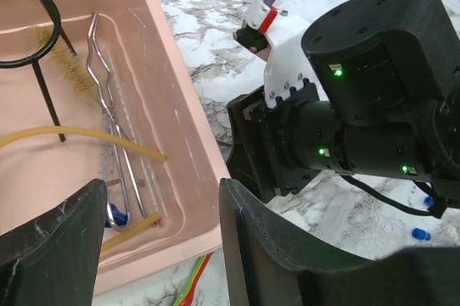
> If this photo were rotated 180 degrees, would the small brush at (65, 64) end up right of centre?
yes
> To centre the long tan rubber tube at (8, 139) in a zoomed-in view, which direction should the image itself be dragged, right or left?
right
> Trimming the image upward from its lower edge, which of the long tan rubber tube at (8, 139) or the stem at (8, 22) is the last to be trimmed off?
the stem
